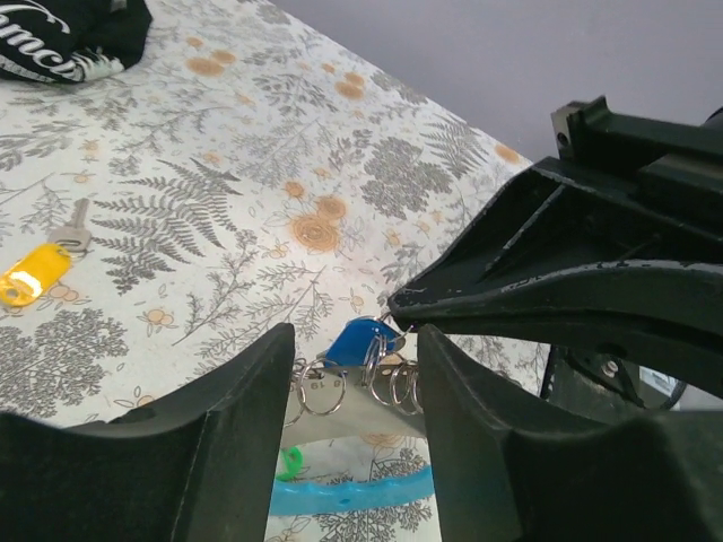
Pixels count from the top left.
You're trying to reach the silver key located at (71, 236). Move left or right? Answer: Left, that's it.
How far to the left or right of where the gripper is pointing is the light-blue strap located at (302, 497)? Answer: From here, 3 centimetres to the left.
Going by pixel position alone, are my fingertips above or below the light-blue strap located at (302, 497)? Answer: In the photo, the fingertips are above the light-blue strap located at (302, 497).
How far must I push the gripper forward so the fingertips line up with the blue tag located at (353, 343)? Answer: 2 centimetres or so.
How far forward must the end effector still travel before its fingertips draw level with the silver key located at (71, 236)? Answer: 13 centimetres more.
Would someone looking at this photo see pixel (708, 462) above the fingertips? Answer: No.
